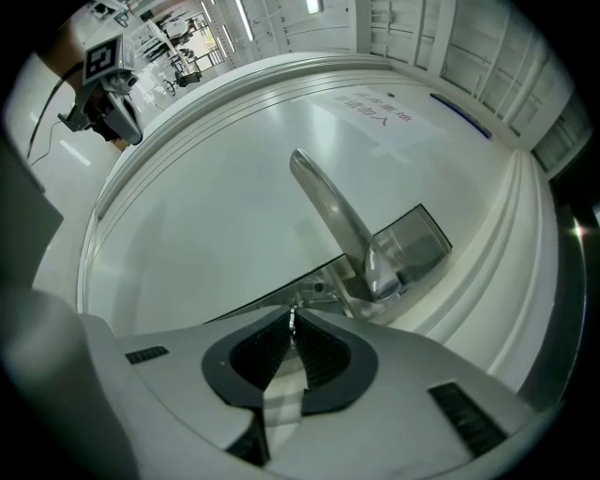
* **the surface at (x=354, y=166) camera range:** 0.188 m
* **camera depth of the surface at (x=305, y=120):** 0.252 m
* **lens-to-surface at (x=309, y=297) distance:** 0.136 m
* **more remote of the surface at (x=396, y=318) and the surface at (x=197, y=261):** the surface at (x=197, y=261)
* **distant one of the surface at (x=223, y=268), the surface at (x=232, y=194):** the surface at (x=232, y=194)
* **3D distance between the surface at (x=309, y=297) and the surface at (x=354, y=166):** 0.189 m
